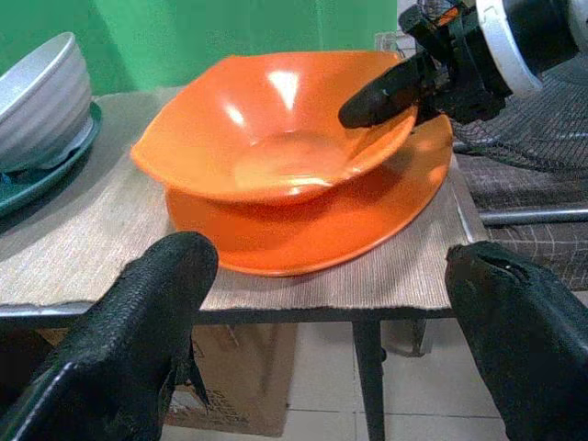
- how far away is point column 26, row 226 from point column 248, row 170
Give it in m. Digits only.
= 0.186
- How far away does point column 94, row 39 sit from the point where this was shot (m)? Digits only.
= 0.431
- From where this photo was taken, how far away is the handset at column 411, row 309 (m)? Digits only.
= no handset visible
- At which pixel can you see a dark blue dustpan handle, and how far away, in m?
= not in this picture
- Range to the bowl at column 275, row 124 (m)? Digits only.
= 0.327
